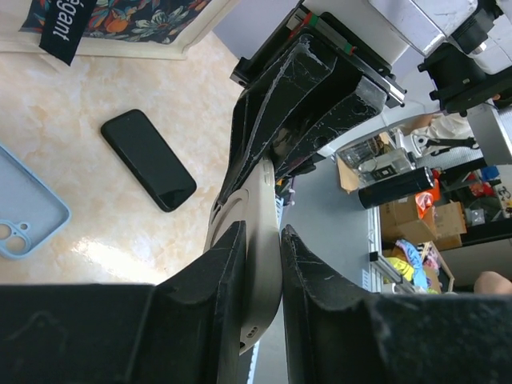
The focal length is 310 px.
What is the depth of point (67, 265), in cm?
33.7
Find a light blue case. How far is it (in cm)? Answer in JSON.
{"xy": [33, 212], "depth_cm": 32.7}
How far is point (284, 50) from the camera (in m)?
0.173
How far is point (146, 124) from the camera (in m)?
0.462
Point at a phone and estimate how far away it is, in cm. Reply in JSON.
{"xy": [130, 134], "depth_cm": 43.8}
